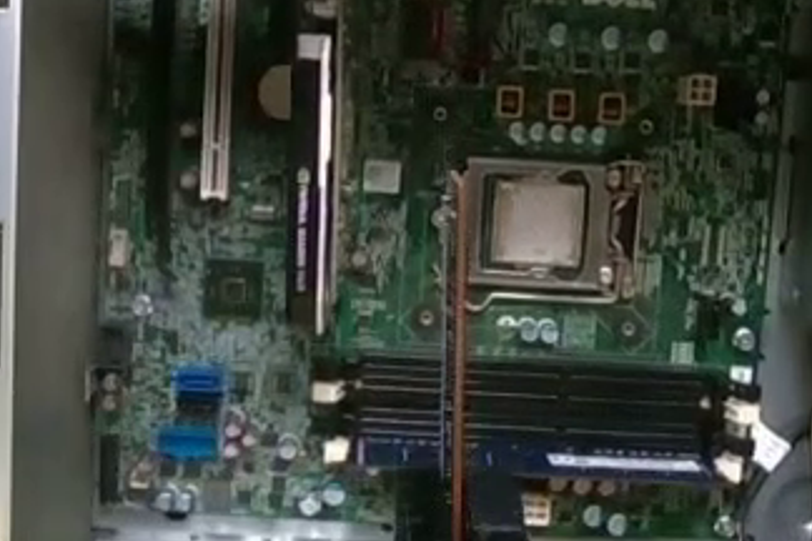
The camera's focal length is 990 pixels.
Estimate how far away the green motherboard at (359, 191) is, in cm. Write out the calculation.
True size ≈ 24.5 cm
Endpoints: (105, 179), (771, 213)
Size in the image = √((771 - 105)² + (213 - 179)²) = 667 px
Depth = focal length · true size / size in the image = 990 · 24.5 / 667 = 36.4 cm
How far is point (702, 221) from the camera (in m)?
0.365
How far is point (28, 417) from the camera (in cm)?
29.9
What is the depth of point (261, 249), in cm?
36.5
